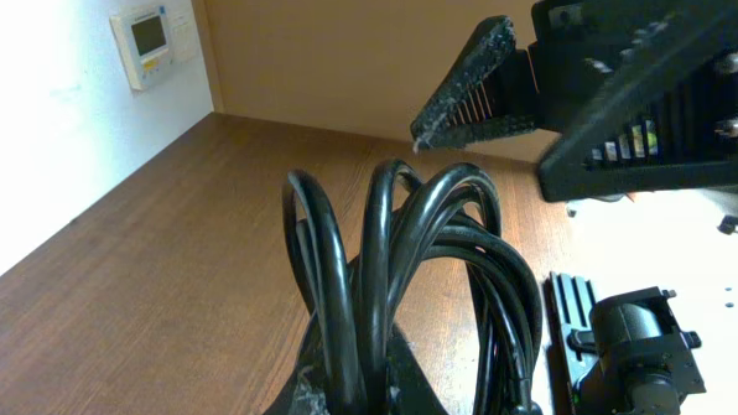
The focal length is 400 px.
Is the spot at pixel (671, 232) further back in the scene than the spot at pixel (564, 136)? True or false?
True.
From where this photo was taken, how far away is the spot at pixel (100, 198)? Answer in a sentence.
The camera depth at the spot at pixel (100, 198) is 0.690 metres.
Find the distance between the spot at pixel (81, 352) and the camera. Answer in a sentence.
The camera depth at the spot at pixel (81, 352) is 0.462 metres.
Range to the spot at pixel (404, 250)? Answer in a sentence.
By my estimate, the spot at pixel (404, 250) is 0.088 metres from the camera.
